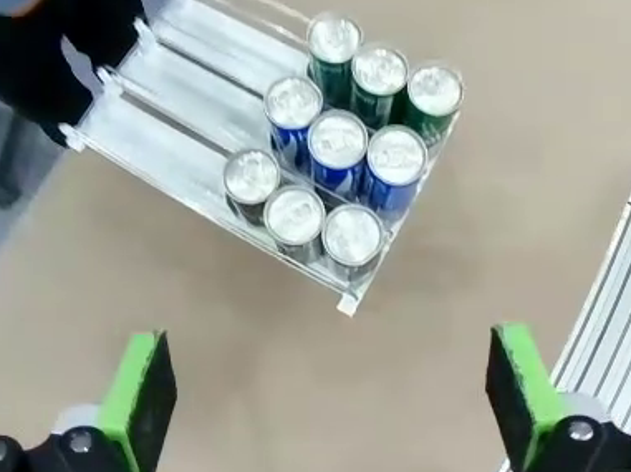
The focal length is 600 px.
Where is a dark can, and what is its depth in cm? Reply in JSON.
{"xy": [380, 67], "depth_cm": 53.1}
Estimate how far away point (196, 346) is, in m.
0.588
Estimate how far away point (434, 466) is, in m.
0.546
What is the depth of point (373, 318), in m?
0.598
